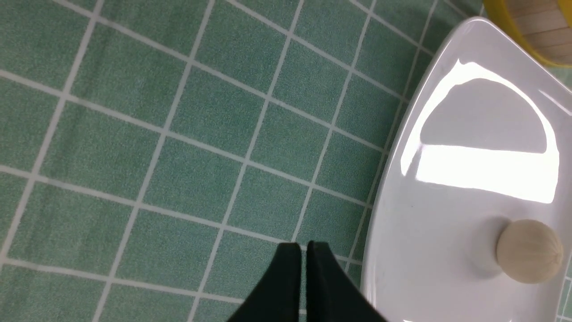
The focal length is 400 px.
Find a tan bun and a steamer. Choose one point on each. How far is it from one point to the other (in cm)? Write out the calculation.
Tan bun: pixel (529, 250), depth ≈ 31.5 cm
Steamer: pixel (532, 27), depth ≈ 29.9 cm
Gap across the image ≈ 16.8 cm
Depth gap = 31.5 - 29.9 = 1.6 cm
Straight-line distance = sqrt(gap across the image^2 + depth gap^2) = sqrt(16.8^2 + 1.6^2) = 16.9 cm
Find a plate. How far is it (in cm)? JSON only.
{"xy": [438, 215], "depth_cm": 29.7}
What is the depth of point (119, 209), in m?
0.200
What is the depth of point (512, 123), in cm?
33.2
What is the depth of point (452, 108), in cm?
29.4
